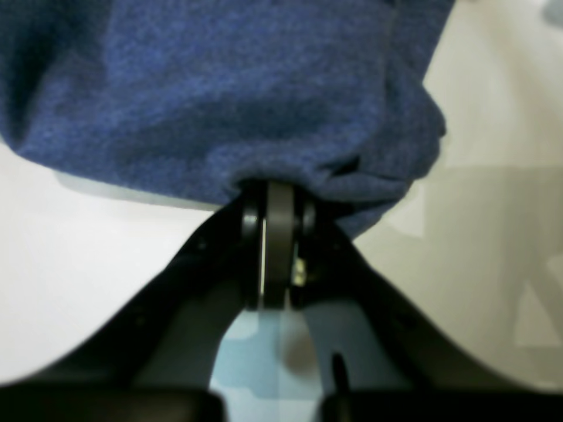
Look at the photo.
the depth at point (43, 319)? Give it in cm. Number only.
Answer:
12.5
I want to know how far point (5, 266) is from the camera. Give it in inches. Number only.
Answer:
4.9
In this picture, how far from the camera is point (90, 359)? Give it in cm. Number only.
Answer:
5.1
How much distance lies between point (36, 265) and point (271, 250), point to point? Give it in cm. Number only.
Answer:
10.1
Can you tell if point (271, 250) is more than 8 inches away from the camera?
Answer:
no
